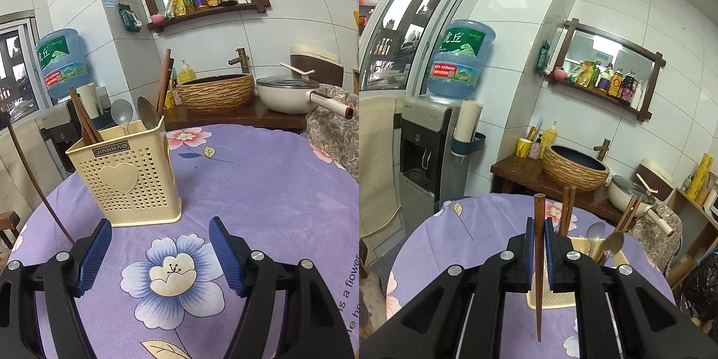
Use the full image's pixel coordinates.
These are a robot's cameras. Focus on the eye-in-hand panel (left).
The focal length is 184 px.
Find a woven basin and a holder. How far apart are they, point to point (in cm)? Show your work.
Woven basin: at (216, 93), depth ≈ 65.7 cm
Holder: at (128, 175), depth ≈ 24.6 cm
Difference in the image plane ≈ 41.7 cm
Depth difference = 65.7 - 24.6 = 41.1 cm
Total distance = sqrt(difference in the image plane^2 + depth difference^2) = sqrt(41.7^2 + 41.1^2) = 58.5 cm
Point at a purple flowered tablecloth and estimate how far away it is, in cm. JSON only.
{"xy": [265, 195], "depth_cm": 26.5}
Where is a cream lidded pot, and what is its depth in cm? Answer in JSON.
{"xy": [288, 94], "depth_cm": 48.0}
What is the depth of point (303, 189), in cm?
23.7
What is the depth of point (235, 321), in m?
0.128
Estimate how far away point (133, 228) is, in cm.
29.8
